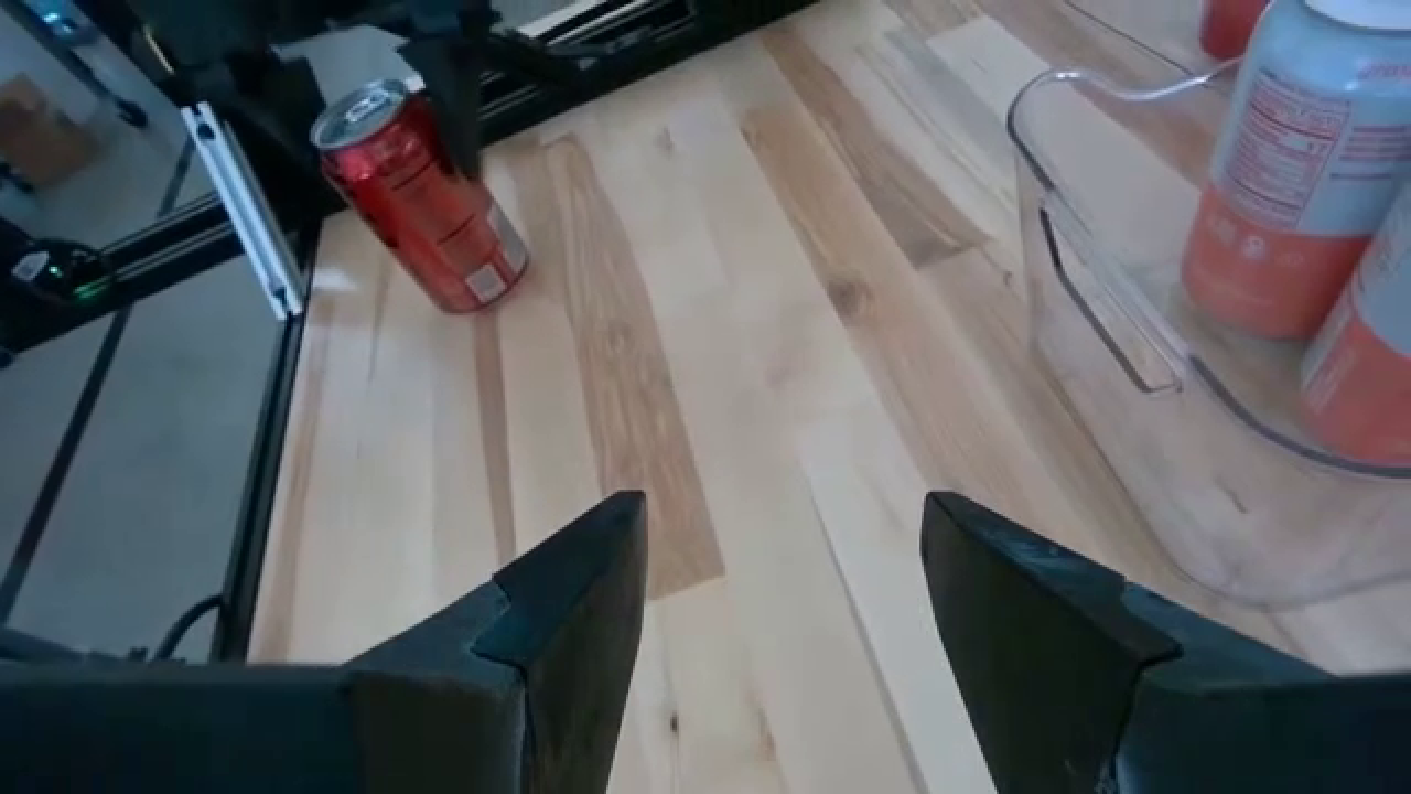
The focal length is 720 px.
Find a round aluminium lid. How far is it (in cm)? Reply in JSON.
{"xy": [360, 113], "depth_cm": 35.1}
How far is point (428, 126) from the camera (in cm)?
35.0
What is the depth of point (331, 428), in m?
0.41
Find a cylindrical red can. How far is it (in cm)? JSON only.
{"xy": [433, 217], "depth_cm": 37.0}
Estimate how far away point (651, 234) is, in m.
0.43
